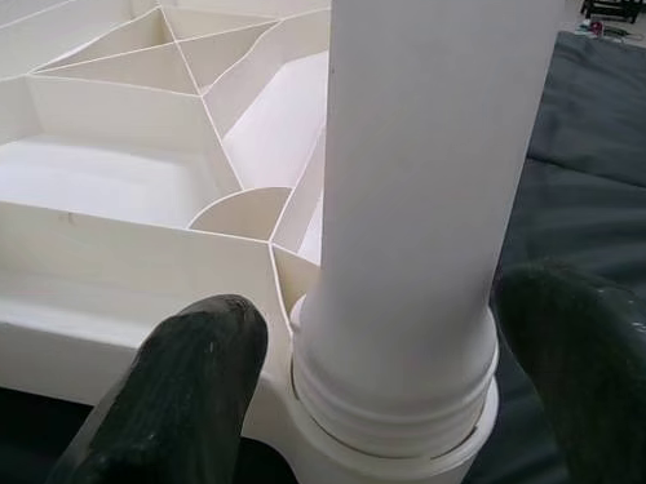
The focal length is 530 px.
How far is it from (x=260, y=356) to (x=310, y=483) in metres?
0.061

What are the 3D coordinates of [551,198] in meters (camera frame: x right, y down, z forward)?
(0.137, -0.027, 0.311)

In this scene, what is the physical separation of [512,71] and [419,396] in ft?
0.212

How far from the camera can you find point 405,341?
0.100m

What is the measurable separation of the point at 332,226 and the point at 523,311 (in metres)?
0.036

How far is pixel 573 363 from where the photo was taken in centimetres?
7.8

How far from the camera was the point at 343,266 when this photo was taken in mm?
99

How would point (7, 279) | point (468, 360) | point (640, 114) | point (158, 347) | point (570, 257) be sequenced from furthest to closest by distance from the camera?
point (640, 114) → point (570, 257) → point (7, 279) → point (468, 360) → point (158, 347)

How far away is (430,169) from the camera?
8.3cm

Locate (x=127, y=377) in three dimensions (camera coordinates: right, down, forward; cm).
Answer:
(-2.5, 1.7, 6.8)

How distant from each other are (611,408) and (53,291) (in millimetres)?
148

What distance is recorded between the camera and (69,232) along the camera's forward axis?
0.493 feet

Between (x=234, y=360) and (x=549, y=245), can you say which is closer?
(x=234, y=360)

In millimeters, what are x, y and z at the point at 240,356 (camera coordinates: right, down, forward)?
(-13, 18, 83)

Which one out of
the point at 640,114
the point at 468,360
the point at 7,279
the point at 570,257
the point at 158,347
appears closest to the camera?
the point at 158,347

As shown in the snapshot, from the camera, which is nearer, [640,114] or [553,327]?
[553,327]

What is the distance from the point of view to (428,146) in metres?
0.083

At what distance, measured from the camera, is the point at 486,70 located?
77mm

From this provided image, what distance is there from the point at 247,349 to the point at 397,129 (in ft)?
0.141

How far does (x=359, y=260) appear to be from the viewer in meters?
0.095

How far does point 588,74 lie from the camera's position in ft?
1.729

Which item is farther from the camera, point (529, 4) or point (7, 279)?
point (7, 279)

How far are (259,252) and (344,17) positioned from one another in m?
0.071
